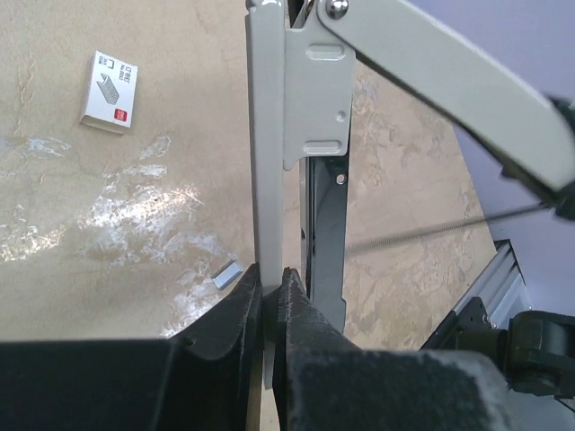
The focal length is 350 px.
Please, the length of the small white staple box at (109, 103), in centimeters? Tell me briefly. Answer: Along its longest axis, the small white staple box at (109, 103) measures 5.5 cm.
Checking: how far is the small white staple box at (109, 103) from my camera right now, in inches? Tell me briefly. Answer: The distance from the camera to the small white staple box at (109, 103) is 10.0 in.
